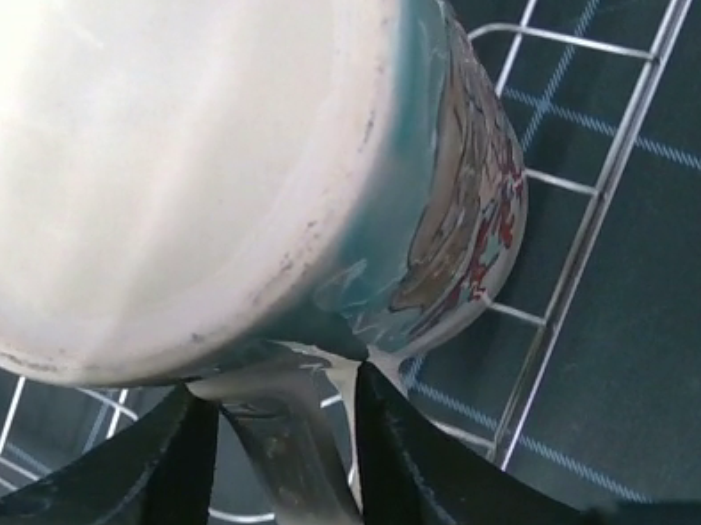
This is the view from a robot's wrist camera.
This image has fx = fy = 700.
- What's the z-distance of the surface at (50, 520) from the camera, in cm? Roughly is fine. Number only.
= 7
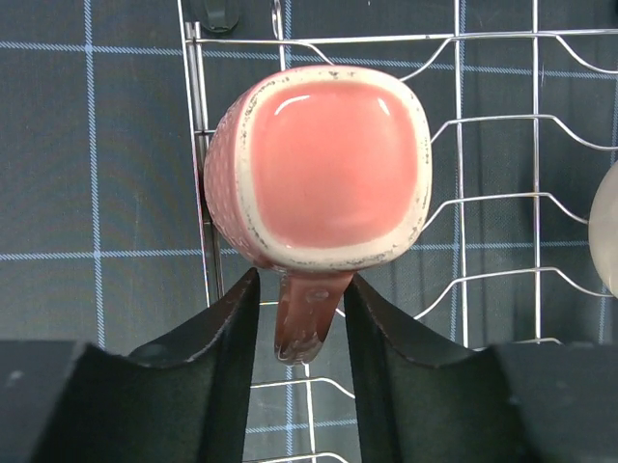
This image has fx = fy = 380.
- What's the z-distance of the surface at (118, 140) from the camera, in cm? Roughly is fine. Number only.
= 20
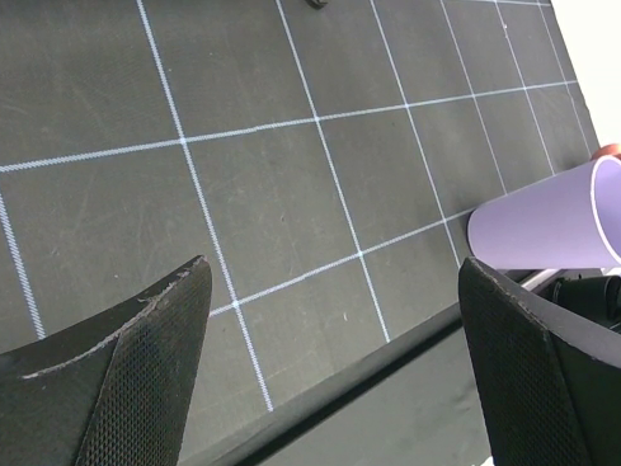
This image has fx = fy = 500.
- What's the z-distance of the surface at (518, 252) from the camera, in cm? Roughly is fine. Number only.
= 41
